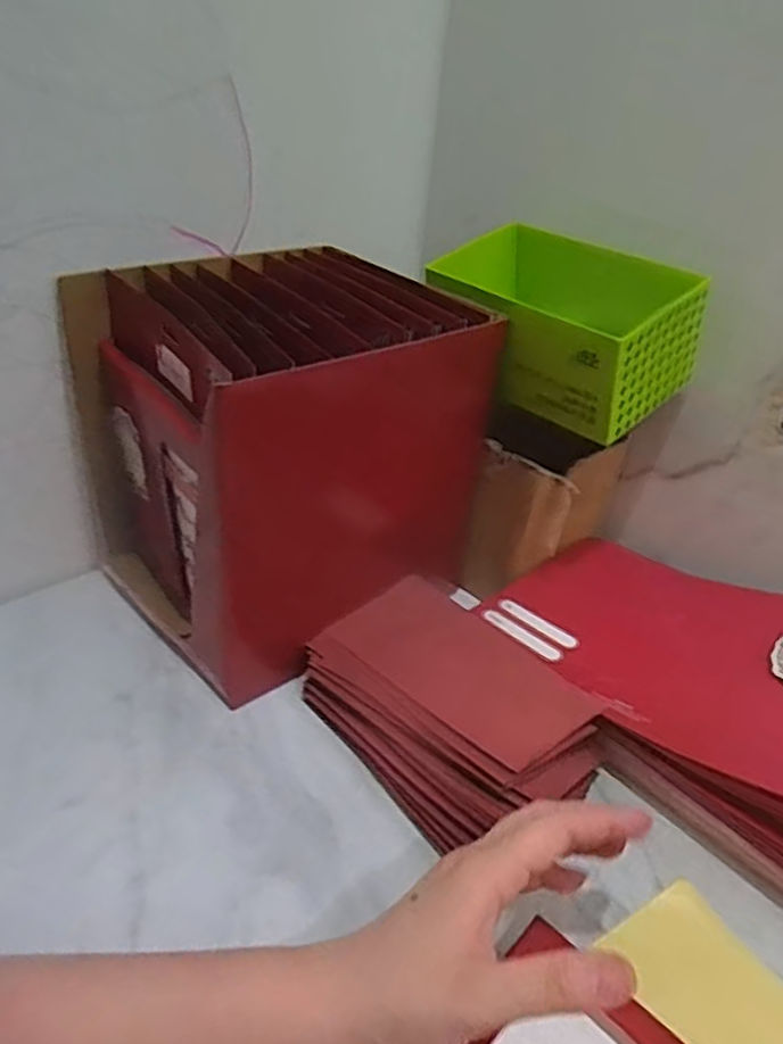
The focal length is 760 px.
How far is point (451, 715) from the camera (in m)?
0.479
